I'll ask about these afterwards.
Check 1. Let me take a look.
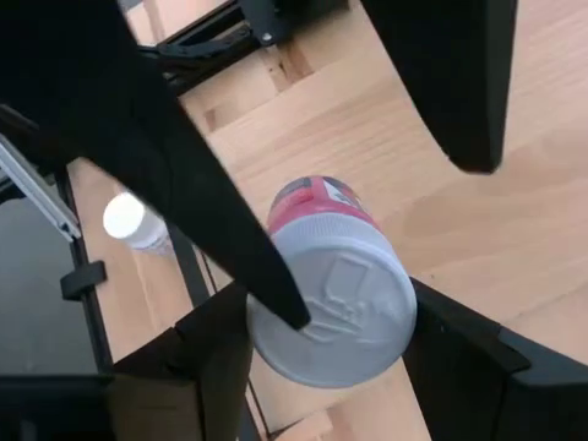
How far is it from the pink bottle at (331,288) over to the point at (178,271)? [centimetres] 37.1 centimeters
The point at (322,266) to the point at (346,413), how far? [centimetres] 30.8 centimeters
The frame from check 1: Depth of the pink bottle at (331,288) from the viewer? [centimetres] 8.7 centimeters
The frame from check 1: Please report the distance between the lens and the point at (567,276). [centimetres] 20.3 centimeters
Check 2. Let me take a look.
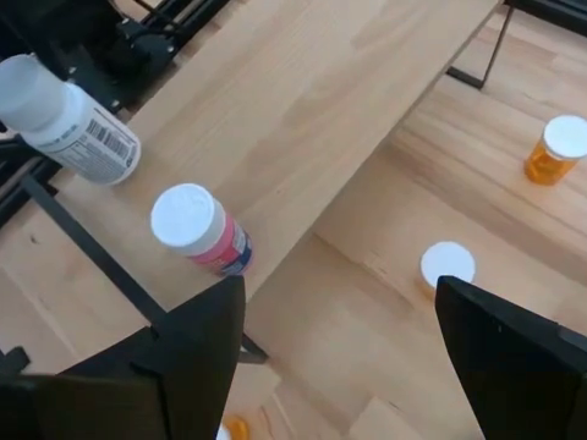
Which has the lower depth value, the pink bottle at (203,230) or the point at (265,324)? the pink bottle at (203,230)
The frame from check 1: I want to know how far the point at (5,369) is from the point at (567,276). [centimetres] 179.5 centimeters
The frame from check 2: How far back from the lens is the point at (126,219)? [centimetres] 32.2 centimeters
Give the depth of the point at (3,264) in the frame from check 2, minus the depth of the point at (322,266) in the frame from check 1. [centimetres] 42.8 centimeters
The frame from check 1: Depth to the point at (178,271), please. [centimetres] 43.1 centimeters
